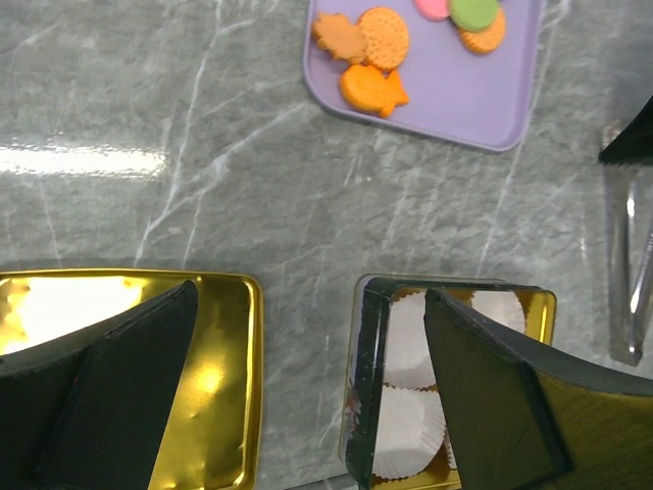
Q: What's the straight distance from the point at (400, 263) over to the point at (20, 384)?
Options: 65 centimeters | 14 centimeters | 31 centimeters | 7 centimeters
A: 31 centimeters
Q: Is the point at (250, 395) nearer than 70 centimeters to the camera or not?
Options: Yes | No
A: Yes
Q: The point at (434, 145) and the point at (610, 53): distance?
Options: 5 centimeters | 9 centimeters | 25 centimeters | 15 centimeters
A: 25 centimeters
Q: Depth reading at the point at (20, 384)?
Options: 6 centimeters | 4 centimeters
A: 6 centimeters
